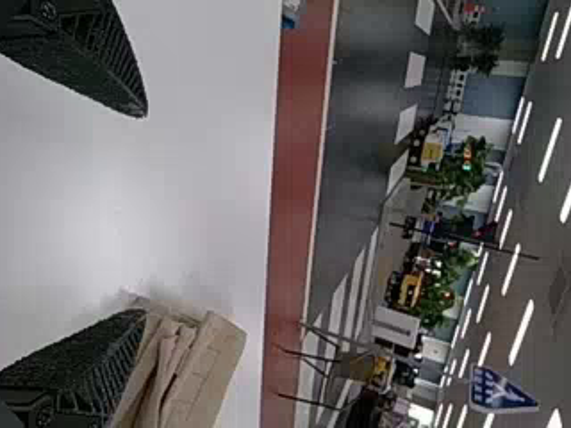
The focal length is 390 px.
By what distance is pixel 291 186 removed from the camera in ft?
9.31

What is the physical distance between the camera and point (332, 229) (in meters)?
4.22

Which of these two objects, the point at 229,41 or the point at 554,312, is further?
the point at 554,312

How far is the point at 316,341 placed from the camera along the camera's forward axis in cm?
461.5

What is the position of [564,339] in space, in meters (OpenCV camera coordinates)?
(3.496, 1.577, 4.672)

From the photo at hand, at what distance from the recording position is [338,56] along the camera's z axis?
3155 mm

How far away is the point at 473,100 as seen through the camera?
1445.7cm

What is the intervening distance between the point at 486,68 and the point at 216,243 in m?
16.11

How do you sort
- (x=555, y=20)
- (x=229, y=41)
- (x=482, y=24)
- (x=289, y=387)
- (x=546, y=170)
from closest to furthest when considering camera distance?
(x=229, y=41) → (x=289, y=387) → (x=546, y=170) → (x=555, y=20) → (x=482, y=24)

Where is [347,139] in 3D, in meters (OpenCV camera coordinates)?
(0.630, -0.759, 3.934)

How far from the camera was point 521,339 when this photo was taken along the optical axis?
21.474ft

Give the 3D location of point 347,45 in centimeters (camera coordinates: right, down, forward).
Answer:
(52.8, -144.8, 327.8)

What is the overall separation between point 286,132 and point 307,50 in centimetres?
57.1

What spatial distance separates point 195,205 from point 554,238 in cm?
712.3

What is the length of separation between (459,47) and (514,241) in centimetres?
849.7

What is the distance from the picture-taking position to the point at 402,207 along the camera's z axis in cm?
861.9

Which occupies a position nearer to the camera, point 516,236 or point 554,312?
point 554,312

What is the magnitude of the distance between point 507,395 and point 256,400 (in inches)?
120.81

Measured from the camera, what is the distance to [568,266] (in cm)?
508.7

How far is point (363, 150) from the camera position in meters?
4.70

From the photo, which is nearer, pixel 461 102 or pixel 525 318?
pixel 525 318

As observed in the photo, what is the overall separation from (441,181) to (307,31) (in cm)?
716.0

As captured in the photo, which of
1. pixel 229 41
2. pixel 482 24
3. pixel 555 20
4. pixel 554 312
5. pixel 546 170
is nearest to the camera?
pixel 229 41
